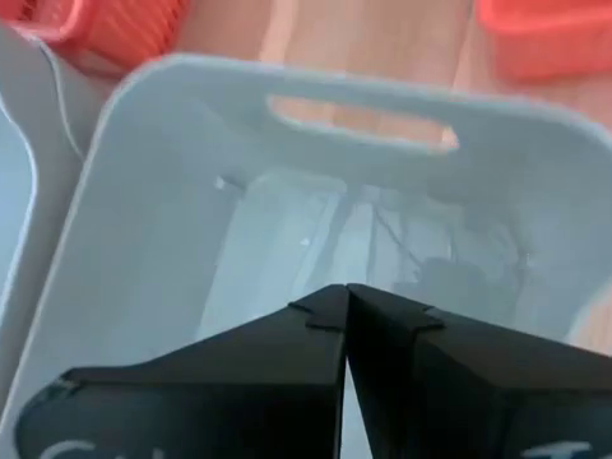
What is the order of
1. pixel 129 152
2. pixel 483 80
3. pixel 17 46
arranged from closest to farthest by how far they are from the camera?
1. pixel 17 46
2. pixel 129 152
3. pixel 483 80

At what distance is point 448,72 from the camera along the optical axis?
0.563 ft

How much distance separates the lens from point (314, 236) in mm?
176

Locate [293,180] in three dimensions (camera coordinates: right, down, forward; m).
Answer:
(-0.005, -0.022, 0.184)

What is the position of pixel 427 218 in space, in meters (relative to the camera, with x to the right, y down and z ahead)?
(0.048, -0.004, 0.164)

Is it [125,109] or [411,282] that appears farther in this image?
[411,282]

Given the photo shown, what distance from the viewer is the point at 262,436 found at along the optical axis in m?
0.04

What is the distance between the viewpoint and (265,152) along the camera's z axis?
0.18 m

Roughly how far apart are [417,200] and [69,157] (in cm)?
12.8

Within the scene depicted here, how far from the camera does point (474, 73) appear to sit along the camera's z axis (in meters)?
0.17

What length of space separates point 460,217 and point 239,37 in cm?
13.9

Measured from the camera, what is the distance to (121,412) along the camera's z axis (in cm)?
3.7

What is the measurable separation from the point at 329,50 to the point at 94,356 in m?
0.16

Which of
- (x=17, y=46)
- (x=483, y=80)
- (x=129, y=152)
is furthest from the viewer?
(x=483, y=80)

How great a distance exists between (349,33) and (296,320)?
6.36 inches

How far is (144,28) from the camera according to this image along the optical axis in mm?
200

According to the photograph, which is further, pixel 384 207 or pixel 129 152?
pixel 384 207

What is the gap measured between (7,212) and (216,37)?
0.15 metres

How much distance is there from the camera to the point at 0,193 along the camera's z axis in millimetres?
232

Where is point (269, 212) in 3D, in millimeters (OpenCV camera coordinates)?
(-16, -8, 185)

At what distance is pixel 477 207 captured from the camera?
0.16 m

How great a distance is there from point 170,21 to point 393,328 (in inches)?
8.26
